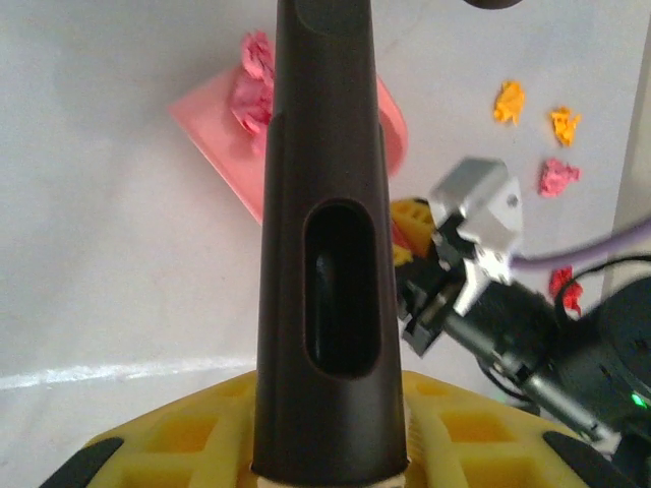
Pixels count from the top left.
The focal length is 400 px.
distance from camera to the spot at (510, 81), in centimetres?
47.0 cm
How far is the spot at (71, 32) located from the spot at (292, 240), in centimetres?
26.6 cm
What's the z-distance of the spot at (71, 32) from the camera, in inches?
9.6 in
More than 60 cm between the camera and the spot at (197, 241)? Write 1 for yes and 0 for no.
0
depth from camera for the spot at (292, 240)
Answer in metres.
0.069 m
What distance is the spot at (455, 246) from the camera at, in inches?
8.0 in
